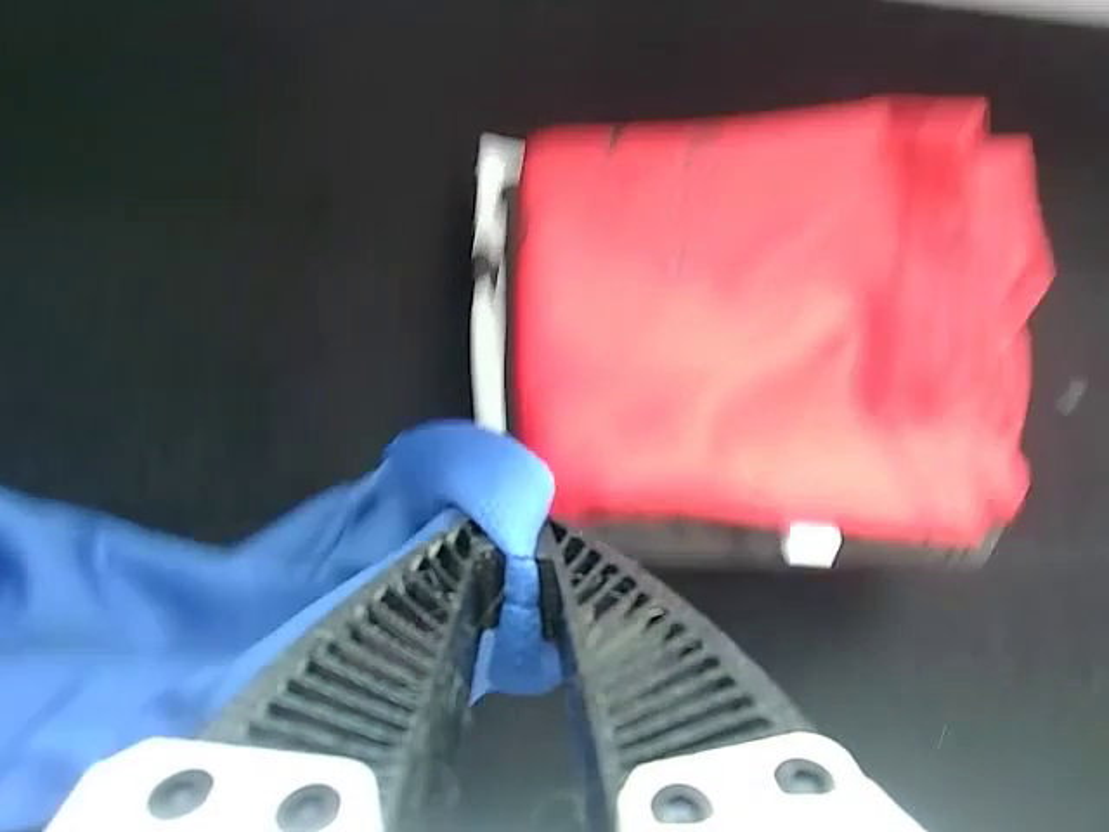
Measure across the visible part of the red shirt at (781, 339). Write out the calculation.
Physical span ≈ 19.3 cm
Edge pixels: (471, 367), (1031, 317)
Span in the image = √((1031 − 471)² + (367 − 317)²) = 562 px
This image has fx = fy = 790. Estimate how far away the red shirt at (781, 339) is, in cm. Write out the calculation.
Depth = focal length × physical span ÷ span in the image = 790 × 19.3 ÷ 562 = 27.1 cm
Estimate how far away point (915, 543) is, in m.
0.24
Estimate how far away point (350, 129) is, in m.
0.33
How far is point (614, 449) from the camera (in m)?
0.23
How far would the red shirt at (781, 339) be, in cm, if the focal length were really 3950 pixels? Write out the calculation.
Depth = focal length × physical span ÷ span in the image = 3950 × 19.3 ÷ 562 = 135.6 cm
